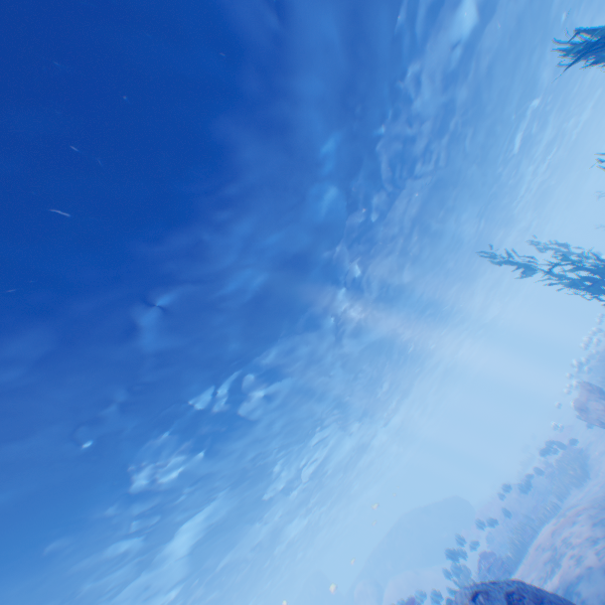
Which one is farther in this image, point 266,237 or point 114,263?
point 266,237

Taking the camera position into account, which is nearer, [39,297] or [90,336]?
[39,297]

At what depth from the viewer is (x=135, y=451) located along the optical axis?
11356 millimetres

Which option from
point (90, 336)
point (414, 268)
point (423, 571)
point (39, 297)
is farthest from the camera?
point (423, 571)

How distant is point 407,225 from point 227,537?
22.8m

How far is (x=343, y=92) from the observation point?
9.81m

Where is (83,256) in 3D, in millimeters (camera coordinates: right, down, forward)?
(-4923, -1027, 7240)

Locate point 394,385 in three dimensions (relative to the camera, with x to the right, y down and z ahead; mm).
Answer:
(9043, 8157, 30843)

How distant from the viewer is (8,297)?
21.9 feet

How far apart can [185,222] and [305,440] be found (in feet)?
59.6

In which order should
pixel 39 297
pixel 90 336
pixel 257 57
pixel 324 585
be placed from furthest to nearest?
pixel 324 585
pixel 90 336
pixel 257 57
pixel 39 297

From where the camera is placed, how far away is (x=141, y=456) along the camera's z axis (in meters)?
11.7

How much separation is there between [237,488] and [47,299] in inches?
621

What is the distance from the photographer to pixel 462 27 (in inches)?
473

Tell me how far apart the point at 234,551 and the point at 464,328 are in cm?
3388

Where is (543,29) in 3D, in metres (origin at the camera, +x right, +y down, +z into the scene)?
(12.39, -14.00, 16.27)

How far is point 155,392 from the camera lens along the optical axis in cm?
1064

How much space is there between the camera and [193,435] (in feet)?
43.1

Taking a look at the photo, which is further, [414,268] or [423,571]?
[423,571]

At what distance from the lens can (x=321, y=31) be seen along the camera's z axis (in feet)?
27.5

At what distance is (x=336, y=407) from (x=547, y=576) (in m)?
14.7

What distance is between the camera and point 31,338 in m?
7.33

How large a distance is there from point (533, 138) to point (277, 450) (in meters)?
28.3
